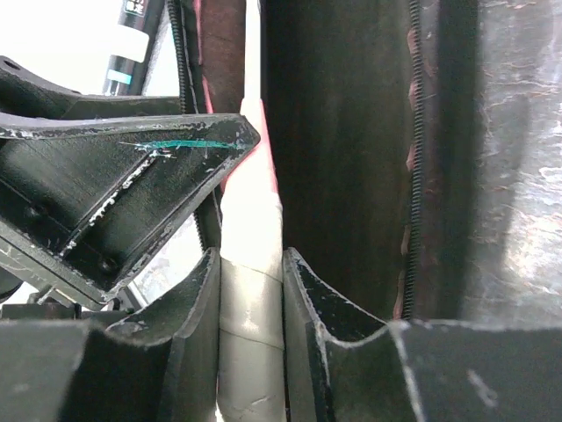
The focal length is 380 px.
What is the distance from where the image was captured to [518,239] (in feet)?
0.579

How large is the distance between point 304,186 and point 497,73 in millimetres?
113

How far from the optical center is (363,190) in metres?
0.228

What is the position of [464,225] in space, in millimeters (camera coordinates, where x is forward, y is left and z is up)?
(195, -91, -7)

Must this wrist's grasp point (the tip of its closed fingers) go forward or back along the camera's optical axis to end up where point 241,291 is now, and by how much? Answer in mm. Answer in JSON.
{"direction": "back", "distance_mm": 28}

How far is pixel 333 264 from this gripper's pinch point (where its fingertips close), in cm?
8.2

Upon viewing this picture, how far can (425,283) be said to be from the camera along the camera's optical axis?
0.674ft

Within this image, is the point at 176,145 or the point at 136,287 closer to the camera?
the point at 176,145

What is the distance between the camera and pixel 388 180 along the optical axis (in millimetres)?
224

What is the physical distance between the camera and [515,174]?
0.182 meters

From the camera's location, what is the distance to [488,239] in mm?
186

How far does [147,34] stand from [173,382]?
24.80 inches

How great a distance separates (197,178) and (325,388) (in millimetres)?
96

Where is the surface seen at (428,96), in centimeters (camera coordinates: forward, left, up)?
(22.0, -8.3, 6.5)

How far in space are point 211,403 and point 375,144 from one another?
0.177 m

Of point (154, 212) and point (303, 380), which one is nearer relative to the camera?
point (303, 380)

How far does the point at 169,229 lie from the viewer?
138 millimetres

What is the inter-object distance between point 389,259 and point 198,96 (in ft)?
0.448

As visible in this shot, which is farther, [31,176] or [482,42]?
[482,42]

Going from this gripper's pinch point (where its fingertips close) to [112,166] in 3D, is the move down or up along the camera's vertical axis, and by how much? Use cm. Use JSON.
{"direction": "up", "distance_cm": 3.3}

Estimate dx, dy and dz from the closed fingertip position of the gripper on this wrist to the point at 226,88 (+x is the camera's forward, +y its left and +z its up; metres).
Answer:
(0.046, 0.017, 0.081)

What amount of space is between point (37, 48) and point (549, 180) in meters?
0.678

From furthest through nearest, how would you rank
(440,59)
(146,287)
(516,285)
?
(146,287)
(440,59)
(516,285)

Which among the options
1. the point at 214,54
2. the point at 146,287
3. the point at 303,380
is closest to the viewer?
the point at 303,380

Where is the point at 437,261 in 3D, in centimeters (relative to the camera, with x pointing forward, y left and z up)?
(20.2, -8.1, -2.6)

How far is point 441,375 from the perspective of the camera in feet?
0.106

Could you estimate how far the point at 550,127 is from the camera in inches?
6.87
